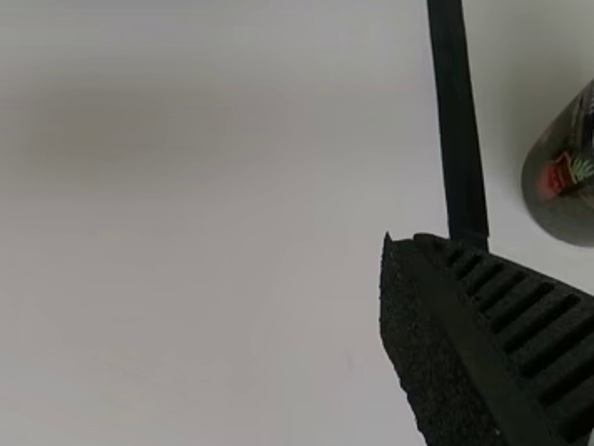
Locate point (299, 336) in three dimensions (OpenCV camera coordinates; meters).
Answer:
(0.000, 0.052, 0.305)

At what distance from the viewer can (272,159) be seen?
327mm

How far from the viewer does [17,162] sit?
1.017ft

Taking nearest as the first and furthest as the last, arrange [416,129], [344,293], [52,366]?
[52,366], [344,293], [416,129]

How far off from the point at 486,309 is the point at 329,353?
0.697 feet

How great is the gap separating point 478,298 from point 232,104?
0.250 meters

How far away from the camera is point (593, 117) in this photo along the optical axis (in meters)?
0.274

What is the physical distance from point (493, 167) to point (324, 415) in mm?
147

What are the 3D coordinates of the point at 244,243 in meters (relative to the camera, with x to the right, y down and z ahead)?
(-0.026, 0.010, 0.314)

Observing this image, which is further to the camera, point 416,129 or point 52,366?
point 416,129

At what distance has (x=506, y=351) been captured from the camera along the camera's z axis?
0.293ft

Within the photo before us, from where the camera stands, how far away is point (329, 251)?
0.318 m

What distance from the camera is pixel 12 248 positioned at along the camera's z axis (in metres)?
0.299

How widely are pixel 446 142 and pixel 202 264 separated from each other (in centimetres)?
13.7

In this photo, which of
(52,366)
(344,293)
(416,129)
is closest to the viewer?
(52,366)

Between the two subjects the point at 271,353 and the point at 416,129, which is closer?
the point at 271,353

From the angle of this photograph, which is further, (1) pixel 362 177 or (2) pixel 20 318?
(1) pixel 362 177

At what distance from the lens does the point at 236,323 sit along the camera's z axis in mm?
303

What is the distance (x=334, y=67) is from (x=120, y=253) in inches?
5.72

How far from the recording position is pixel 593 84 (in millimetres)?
286

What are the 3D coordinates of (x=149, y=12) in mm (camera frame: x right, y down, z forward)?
(-79, -112, 341)

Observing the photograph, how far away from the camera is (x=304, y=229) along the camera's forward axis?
0.319 m

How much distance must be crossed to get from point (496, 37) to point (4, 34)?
0.261 meters
